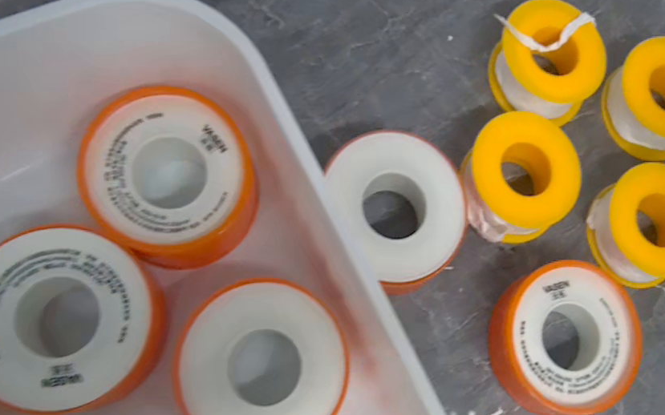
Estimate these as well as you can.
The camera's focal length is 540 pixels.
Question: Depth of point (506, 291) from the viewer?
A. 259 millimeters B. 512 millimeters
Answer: A

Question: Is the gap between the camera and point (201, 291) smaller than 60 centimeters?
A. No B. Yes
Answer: B

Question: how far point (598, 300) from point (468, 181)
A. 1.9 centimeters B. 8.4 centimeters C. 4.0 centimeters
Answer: B

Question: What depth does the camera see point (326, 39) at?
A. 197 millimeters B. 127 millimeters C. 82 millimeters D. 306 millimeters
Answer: D

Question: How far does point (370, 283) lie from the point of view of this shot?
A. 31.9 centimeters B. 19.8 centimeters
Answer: B

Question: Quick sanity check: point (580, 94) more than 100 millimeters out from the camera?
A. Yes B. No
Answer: A

